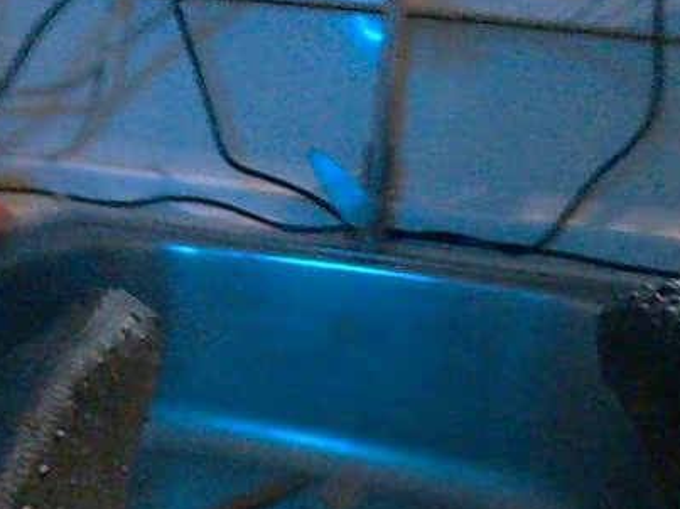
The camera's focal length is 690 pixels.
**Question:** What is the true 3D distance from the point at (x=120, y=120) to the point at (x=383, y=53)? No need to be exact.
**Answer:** 11 inches.

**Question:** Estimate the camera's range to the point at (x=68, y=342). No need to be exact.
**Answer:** 3 inches.

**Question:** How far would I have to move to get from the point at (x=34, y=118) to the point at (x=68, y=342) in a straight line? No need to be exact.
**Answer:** 26 inches.

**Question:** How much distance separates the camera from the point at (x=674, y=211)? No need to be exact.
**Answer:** 23 inches.

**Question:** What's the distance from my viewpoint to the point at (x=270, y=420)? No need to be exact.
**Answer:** 23 inches.

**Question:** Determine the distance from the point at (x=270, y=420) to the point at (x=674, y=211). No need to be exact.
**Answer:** 16 inches.

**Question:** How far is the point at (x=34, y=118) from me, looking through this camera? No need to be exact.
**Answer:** 26 inches.

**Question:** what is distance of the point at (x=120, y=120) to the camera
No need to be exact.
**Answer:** 26 inches.

